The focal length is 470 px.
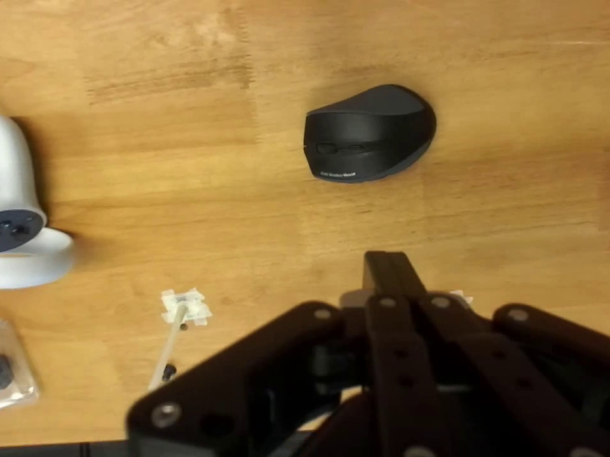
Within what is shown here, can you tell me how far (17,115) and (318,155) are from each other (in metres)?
0.26

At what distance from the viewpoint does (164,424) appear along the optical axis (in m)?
0.08

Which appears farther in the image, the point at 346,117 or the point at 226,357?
the point at 346,117

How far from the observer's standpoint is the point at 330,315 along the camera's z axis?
12.0 centimetres

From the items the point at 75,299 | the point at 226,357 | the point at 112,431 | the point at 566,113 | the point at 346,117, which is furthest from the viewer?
the point at 75,299

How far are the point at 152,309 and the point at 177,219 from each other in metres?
0.11

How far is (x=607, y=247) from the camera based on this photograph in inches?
16.55

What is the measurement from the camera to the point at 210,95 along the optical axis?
1.239ft

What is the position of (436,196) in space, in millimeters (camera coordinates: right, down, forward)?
(114, -28, 406)

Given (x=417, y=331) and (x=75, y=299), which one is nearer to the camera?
(x=417, y=331)

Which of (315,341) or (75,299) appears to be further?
(75,299)

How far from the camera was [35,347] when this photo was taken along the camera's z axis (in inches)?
19.49

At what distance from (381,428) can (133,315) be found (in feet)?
1.46

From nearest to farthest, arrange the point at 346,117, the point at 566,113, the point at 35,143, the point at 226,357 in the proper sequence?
the point at 226,357 → the point at 346,117 → the point at 566,113 → the point at 35,143

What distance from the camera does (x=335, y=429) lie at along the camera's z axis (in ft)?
0.28

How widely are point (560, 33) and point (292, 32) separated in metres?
0.20

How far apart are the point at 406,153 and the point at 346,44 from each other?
95 millimetres

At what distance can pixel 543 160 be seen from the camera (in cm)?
39.0

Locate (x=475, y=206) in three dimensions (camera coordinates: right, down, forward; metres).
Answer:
(0.149, -0.019, 0.409)

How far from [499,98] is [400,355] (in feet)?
1.08

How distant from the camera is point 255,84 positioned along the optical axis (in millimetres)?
372

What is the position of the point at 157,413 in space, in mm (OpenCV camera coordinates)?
(-27, 34, 85)

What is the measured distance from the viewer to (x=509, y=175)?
0.40 meters
